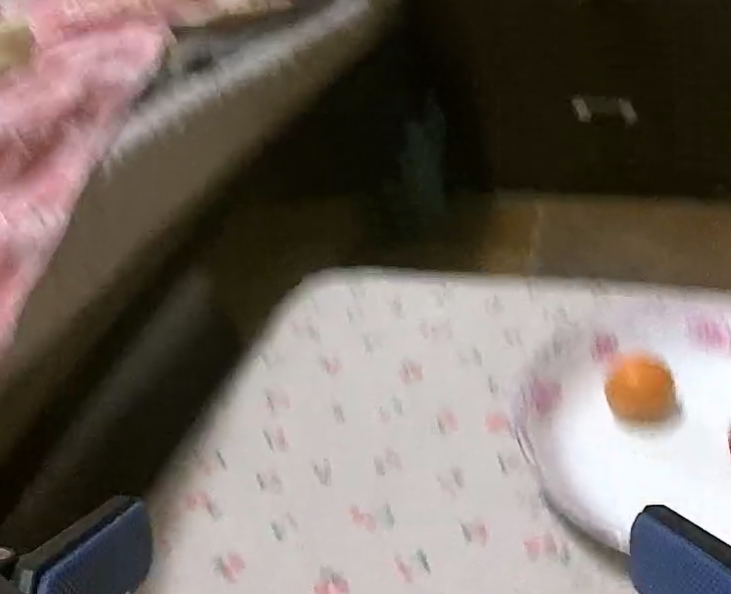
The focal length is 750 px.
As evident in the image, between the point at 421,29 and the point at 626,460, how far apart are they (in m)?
0.914

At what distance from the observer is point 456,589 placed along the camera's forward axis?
0.957ft

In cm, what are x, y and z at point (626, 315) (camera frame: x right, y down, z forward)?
(14.4, 0.9, 39.7)

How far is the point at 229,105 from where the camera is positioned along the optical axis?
0.496 m

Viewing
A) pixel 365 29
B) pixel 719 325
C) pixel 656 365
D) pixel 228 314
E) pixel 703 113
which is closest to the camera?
pixel 656 365

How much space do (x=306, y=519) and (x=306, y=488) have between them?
0.070 feet

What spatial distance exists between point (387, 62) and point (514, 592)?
0.792 metres

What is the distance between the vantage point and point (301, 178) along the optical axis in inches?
26.22

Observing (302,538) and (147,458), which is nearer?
(302,538)

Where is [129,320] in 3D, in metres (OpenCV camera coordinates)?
(-0.129, 0.012, 0.397)

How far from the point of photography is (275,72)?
0.565m

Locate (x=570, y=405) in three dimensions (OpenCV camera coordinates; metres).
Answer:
(0.103, 0.054, 0.364)

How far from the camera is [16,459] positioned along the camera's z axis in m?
0.301

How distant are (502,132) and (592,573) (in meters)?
0.963

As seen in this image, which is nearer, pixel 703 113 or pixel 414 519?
pixel 414 519

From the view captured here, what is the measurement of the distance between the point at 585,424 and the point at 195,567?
0.199 metres

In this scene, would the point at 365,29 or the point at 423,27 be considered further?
the point at 423,27

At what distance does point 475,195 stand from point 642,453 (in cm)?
92.8

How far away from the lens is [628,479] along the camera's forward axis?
1.070 feet

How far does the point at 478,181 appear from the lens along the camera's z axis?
121.9cm

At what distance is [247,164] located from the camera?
0.561m

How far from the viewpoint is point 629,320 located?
39.5cm

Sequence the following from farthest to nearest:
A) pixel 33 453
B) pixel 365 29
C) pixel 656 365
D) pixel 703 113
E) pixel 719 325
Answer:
pixel 703 113 → pixel 365 29 → pixel 719 325 → pixel 656 365 → pixel 33 453
